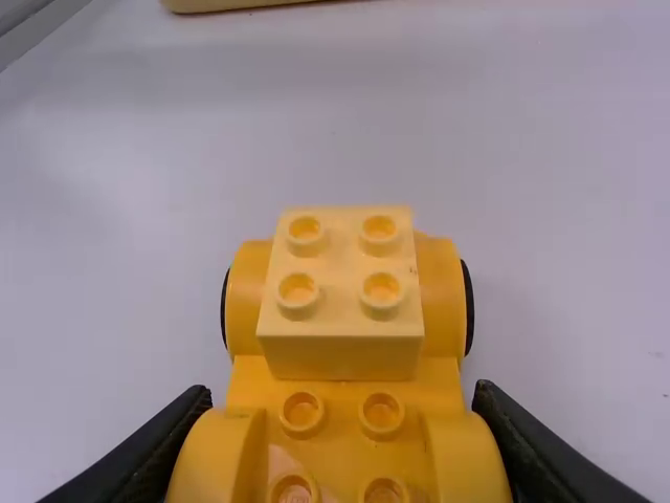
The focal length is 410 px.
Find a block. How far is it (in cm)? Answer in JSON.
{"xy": [340, 319], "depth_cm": 7.5}
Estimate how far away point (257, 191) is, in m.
0.172
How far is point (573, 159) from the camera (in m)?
0.168
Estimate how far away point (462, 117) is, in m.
0.196
